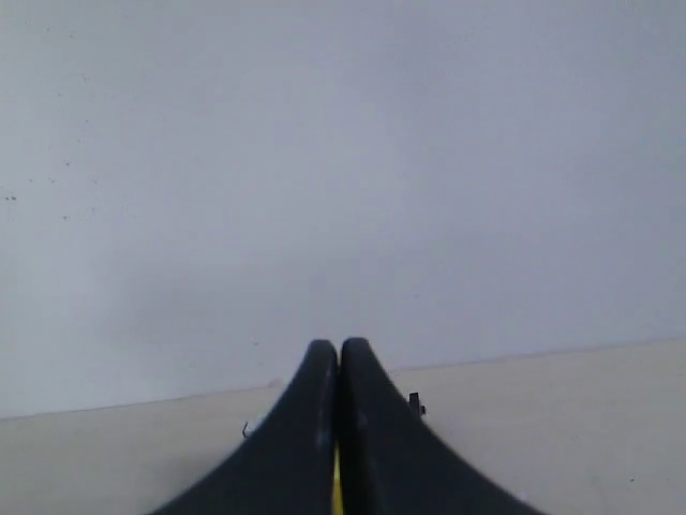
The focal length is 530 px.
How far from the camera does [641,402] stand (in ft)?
1.78

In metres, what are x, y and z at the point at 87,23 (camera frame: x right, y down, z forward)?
(-0.285, -0.239, 0.599)

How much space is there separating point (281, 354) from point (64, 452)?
0.30 meters

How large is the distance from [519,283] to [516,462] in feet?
0.70

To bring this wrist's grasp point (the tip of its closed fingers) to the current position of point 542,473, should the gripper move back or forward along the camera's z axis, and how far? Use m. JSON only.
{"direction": "forward", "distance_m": 0.360}

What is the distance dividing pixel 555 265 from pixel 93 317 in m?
0.61

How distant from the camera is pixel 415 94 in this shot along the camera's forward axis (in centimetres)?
58.0

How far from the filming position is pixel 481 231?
623mm

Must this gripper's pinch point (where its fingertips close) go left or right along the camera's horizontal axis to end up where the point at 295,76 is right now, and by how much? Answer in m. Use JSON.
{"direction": "left", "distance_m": 0.051}

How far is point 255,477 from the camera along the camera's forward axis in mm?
66

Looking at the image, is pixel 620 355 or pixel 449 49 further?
pixel 620 355

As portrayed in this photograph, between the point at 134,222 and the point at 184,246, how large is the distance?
0.07 meters

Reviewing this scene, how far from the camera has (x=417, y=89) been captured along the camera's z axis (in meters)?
0.58

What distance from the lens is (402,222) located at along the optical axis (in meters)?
0.63

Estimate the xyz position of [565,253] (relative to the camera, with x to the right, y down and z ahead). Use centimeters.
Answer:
(26.1, 2.1, 62.0)

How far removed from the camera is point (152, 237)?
68.0 cm

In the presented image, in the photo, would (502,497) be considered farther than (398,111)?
No

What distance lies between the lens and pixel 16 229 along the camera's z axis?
701mm

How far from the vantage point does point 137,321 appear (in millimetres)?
724

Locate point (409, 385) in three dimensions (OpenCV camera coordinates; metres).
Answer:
(0.085, 0.186, 0.660)

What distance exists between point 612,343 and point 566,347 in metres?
0.05

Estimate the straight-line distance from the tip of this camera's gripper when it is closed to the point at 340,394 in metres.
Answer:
0.02

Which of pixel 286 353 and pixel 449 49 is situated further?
pixel 286 353

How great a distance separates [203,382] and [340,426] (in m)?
0.69

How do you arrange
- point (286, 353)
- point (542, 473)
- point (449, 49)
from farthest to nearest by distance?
point (286, 353) → point (449, 49) → point (542, 473)

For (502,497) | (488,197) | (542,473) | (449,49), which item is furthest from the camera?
(488,197)

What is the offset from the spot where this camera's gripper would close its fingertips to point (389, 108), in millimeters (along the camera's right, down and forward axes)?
(54, -173, 469)
